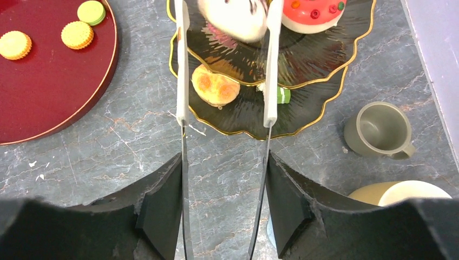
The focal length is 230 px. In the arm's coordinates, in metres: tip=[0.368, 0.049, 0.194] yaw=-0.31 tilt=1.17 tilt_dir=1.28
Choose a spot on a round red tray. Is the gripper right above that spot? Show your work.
Round red tray: pixel (54, 82)
Going straight down, the gripper lands at: (230, 179)
Error right in the image ≈ -0.277 m
Error up in the image ≈ 0.147 m
Image right, in the arm's axes = (cos(yaw), sin(yaw)) = (cos(-0.31), sin(-0.31)) = (0.952, -0.305)
Image up, in the arm's axes = (-sin(yaw), cos(yaw)) = (0.305, 0.952)
Move = error right × image right + error up × image up = -0.277 × (0.952, -0.305) + 0.147 × (0.305, 0.952) = (-0.219, 0.224) m
New position = tip + move = (0.368, 0.049) + (-0.219, 0.224) = (0.149, 0.273) m
Distance to move = √((-0.219)² + 0.224²) = 0.313 m
Lined up (within 0.02 m)? 0.313 ≥ 0.02, so no
